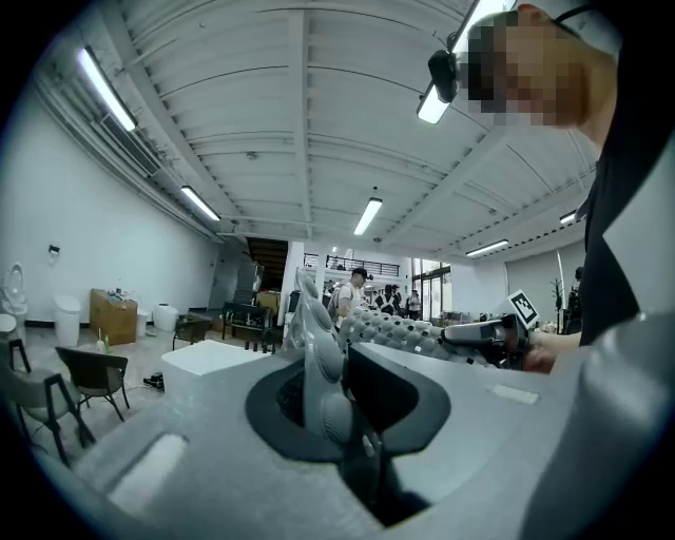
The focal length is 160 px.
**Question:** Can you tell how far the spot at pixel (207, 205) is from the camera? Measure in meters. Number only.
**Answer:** 2.34

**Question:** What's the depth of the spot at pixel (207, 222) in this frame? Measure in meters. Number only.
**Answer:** 3.45

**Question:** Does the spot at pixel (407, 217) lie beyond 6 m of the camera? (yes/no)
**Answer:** no

